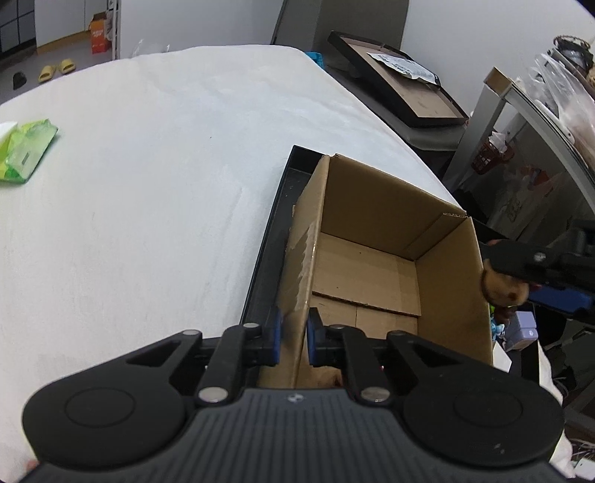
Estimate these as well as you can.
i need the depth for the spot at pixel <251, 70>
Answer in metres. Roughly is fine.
Roughly 0.44m from the viewpoint.
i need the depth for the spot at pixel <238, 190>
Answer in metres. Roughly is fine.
Roughly 0.28m from the viewpoint.
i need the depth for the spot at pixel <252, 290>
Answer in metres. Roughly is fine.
Roughly 0.21m from the viewpoint.
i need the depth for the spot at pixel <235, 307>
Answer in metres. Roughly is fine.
Roughly 0.22m from the viewpoint.
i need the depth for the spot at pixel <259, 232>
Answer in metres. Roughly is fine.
Roughly 0.26m from the viewpoint.
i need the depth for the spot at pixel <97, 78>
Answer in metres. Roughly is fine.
Roughly 0.33m from the viewpoint.
